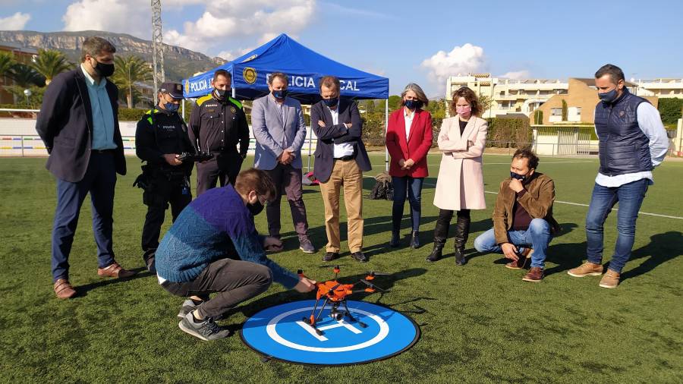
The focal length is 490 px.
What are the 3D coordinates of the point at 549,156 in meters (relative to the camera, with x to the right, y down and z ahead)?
(14.09, -2.40, 33.06)

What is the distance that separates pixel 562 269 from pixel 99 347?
15.3 ft

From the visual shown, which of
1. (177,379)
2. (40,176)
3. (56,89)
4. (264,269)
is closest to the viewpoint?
(177,379)

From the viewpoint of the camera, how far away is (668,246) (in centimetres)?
650

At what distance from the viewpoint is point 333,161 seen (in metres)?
5.67

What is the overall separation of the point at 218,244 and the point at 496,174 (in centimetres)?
1549

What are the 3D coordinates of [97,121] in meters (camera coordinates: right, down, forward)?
(-2.23, -0.65, 4.46)

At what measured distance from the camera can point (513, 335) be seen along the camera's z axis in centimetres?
357

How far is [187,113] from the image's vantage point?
51719 mm

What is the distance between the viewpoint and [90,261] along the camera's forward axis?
5434mm

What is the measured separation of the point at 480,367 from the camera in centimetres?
304

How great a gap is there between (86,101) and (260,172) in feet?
6.94

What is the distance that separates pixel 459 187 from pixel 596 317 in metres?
2.02

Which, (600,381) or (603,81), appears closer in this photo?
(600,381)

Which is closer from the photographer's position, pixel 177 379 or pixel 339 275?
pixel 177 379

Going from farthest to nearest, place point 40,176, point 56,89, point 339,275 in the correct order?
point 40,176, point 339,275, point 56,89

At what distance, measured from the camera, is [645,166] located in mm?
4621

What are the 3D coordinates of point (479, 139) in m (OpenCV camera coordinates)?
(1.55, -0.59, 5.45)

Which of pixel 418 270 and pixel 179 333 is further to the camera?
pixel 418 270

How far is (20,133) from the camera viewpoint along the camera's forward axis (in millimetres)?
26281

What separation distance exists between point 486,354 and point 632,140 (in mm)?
2768

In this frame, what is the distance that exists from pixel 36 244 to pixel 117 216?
204cm

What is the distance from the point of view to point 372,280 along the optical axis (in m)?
4.84
